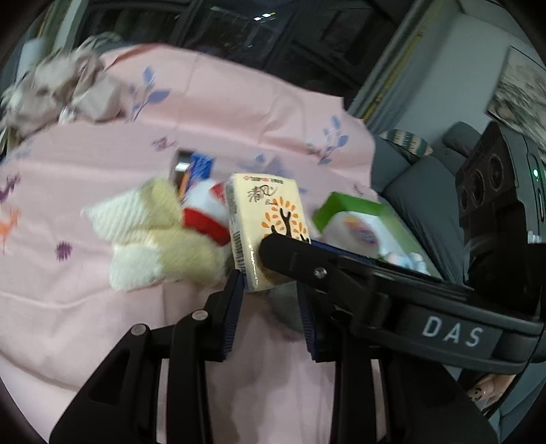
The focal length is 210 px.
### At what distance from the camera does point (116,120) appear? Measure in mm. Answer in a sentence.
The distance from the camera to point (116,120) is 351 mm.

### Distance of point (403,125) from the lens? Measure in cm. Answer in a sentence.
The range from the camera to point (403,125) is 122.5 cm.

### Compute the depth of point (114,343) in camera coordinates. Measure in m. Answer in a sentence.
The z-distance from the camera to point (114,343) is 0.121 m.

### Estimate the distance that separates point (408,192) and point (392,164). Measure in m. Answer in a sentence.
Point (408,192) and point (392,164) sit about 0.168 m from each other.

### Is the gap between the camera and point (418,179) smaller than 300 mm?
No

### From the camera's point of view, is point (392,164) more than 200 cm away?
No

